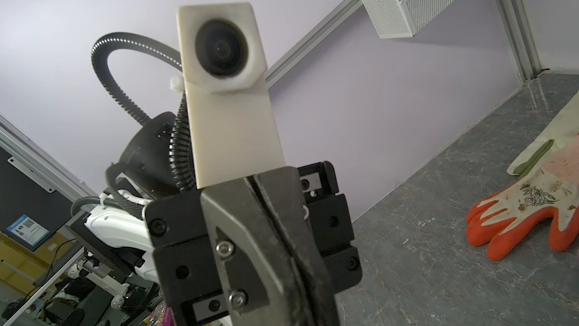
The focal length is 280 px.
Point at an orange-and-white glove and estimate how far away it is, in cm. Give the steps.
Pixel: (549, 193)
Edge pixels: (526, 175), (572, 242)
Span in the image = sqrt((572 - 526)^2 + (242 - 175)^2) = 81 px
Actual span ≈ 12.2 cm
Depth = focal length * actual span / span in the image = 280 * 12.2 / 81 = 42.2 cm
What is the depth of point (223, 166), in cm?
14.1
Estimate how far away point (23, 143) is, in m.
0.602
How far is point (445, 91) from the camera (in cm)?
69.0
